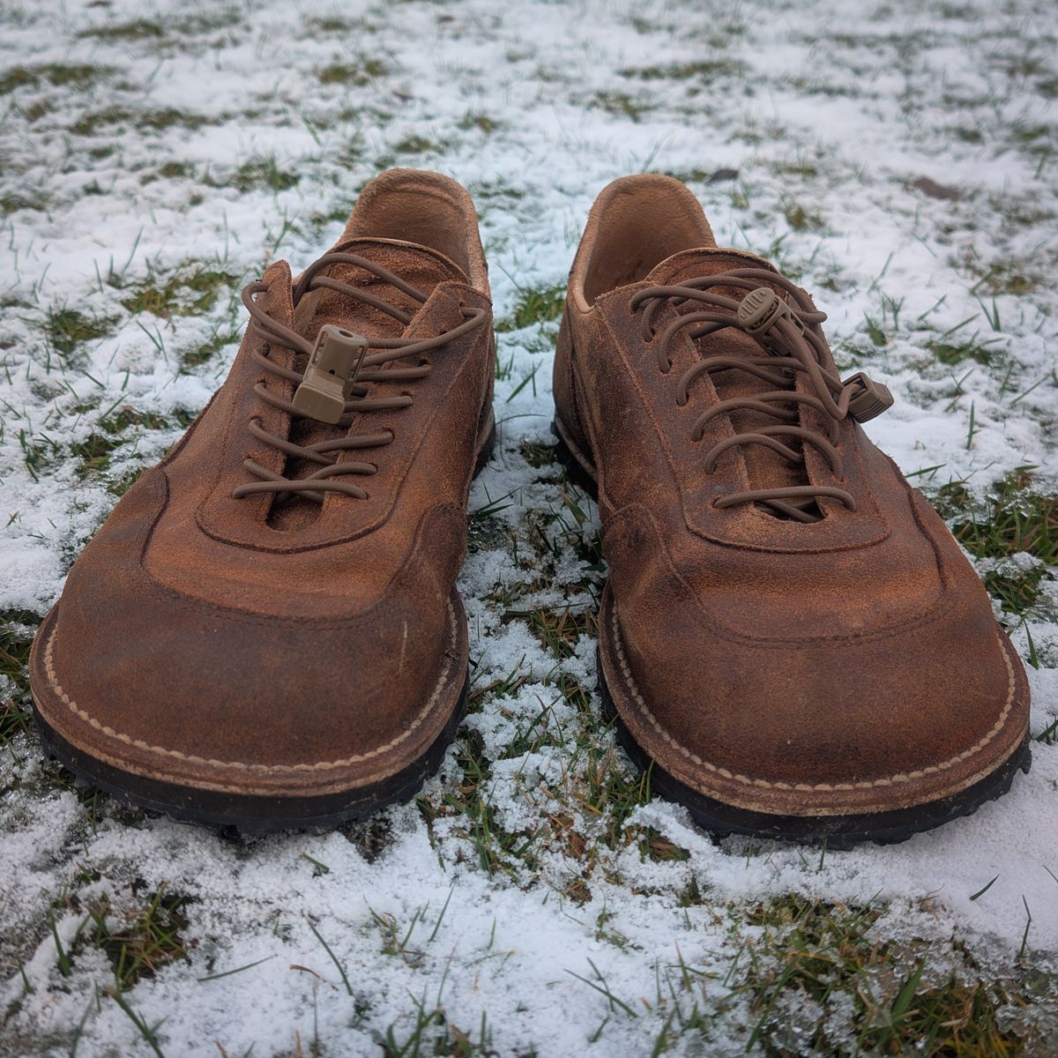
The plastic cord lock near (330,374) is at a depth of 36.4 centimeters.
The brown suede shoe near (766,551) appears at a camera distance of 34.7 centimeters.
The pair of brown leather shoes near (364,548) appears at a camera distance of 34.6 centimeters.
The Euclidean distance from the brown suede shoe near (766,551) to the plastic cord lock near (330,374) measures 13.5 centimeters.
